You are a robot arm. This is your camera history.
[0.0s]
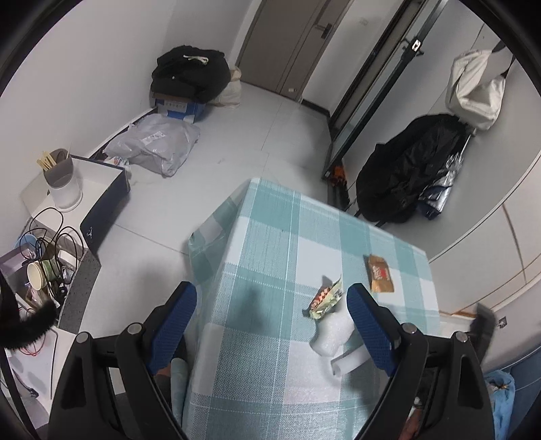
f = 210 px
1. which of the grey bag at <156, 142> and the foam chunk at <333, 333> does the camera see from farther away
grey bag
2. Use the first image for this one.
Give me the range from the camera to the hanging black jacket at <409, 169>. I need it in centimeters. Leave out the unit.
46.9
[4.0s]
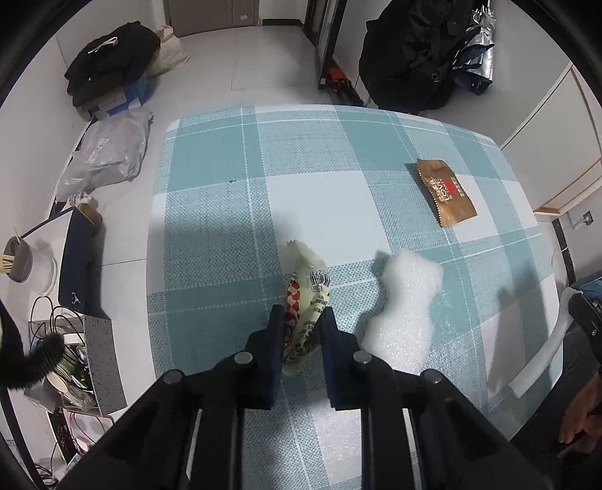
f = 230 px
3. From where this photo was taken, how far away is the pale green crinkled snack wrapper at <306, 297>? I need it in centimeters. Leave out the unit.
11.5
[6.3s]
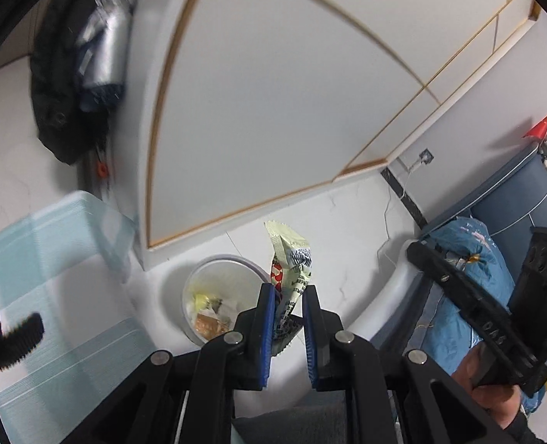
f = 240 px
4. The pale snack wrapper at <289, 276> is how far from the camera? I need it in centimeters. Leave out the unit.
11.6
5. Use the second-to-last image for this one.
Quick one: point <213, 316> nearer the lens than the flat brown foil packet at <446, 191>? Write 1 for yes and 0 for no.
1
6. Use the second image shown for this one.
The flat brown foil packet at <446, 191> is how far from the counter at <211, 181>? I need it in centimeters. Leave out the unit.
18.5
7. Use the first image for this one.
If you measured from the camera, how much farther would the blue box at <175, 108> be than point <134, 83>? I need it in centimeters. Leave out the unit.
32.7
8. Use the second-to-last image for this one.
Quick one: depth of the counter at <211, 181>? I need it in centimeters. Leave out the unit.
14.4
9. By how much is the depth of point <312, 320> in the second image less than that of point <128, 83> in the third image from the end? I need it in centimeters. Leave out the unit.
48.8
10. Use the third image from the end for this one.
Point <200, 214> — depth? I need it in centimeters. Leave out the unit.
75.0
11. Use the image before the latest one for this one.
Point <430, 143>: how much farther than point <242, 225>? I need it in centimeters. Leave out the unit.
5.4
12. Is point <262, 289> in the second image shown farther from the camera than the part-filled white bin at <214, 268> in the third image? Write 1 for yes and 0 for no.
0
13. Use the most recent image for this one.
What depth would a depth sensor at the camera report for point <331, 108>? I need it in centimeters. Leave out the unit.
44.1
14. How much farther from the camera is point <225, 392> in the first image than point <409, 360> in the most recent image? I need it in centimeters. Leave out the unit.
8.7
